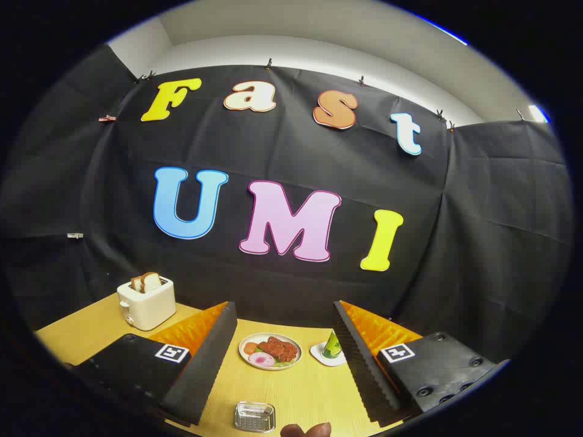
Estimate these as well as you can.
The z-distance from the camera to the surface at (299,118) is sixty-nine centimetres.
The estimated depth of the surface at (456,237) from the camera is sixty-eight centimetres.
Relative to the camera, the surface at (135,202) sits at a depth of sixty-six centimetres.
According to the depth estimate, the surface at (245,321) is sixty-eight centimetres from the camera.
